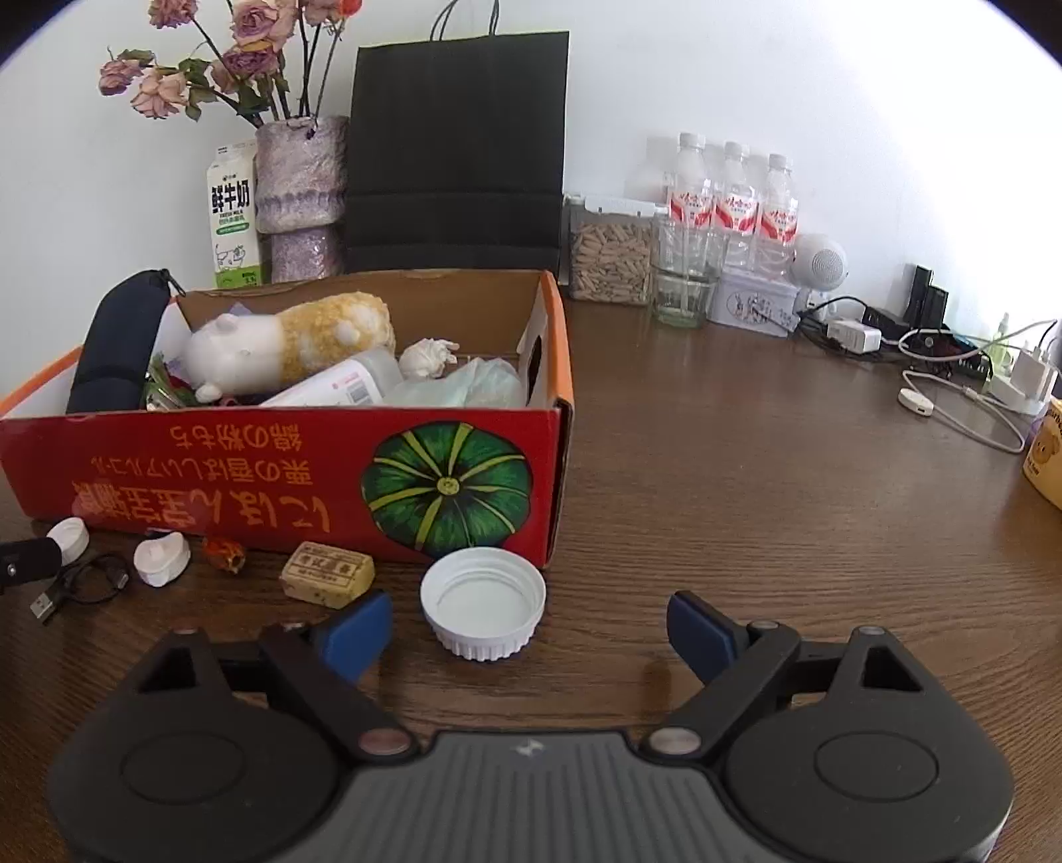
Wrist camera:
The depth of the white bottle cap near (481, 597) is 16.4 cm.
A grasp on the white bottle cap near (481, 597) requires a jaw opening of about 4.0 cm.
The distance from the white plastic bottle near (735, 202) to the white bottle cap near (481, 597) is 59.1 cm.
A string stretched from the plush toy near (241, 354) to the red cardboard box near (392, 483) would measure 16.5 cm.
